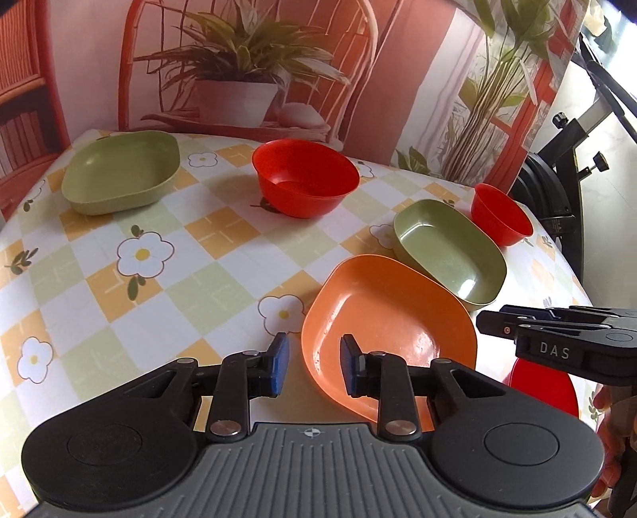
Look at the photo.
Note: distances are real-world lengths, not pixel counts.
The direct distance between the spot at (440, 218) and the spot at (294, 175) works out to 19.5 cm.
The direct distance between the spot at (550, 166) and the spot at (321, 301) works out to 85.6 cm.
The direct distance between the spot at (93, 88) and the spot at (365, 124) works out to 50.8 cm.
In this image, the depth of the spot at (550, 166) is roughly 62.0 cm.
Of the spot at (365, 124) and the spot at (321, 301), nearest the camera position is the spot at (321, 301).
